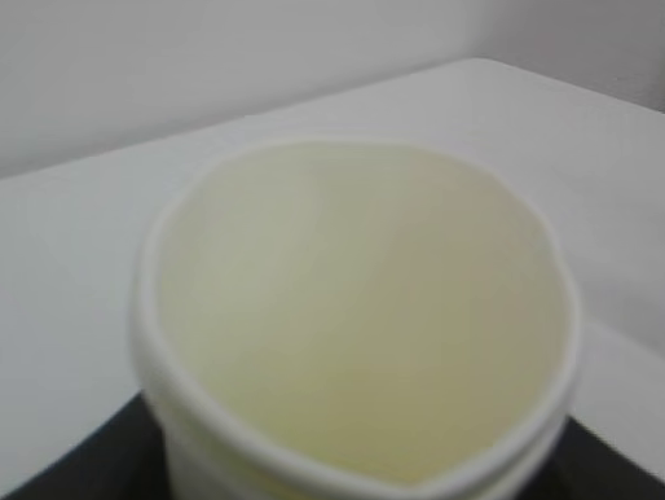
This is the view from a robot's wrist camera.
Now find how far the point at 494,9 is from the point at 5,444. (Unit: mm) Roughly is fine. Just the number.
658
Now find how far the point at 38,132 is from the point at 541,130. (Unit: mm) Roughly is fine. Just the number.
413
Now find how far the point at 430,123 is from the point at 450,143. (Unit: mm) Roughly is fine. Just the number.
40
